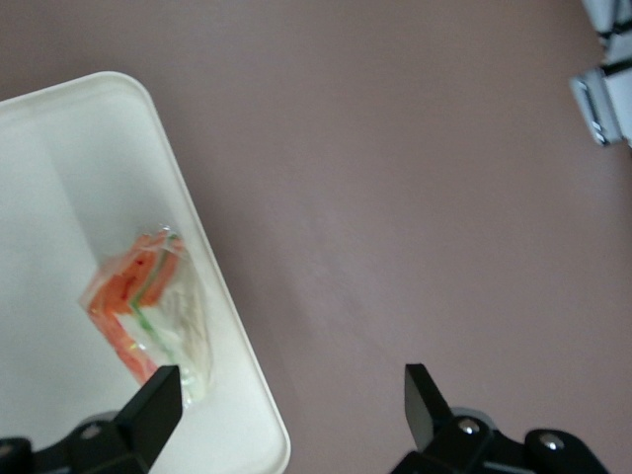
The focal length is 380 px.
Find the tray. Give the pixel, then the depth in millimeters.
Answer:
(69,158), 314 millimeters

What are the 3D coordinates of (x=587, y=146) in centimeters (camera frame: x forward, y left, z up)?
(39.3, -27.8, 9.5)

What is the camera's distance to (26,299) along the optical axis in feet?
1.012

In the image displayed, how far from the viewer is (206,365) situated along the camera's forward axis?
324mm

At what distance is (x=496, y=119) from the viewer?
376 mm

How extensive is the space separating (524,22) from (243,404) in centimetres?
46.1

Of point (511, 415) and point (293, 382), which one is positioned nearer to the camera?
point (293, 382)

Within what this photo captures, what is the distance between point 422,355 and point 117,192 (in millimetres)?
312

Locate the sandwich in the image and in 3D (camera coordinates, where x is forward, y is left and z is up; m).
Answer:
(148, 306), at (0.235, 0.106, -0.043)

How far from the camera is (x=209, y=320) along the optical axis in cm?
33.1

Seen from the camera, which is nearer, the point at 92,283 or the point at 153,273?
the point at 153,273

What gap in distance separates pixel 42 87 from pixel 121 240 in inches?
5.55

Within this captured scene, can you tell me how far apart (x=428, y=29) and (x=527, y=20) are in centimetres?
10.9

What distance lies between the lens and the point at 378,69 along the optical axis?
357 millimetres

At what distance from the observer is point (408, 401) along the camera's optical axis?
5.29 inches

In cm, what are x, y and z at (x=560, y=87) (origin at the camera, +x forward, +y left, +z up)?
(38.8, -24.7, 15.5)

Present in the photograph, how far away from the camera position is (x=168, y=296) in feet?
0.842

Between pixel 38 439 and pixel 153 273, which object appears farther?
pixel 38 439

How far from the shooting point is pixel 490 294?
0.375 m
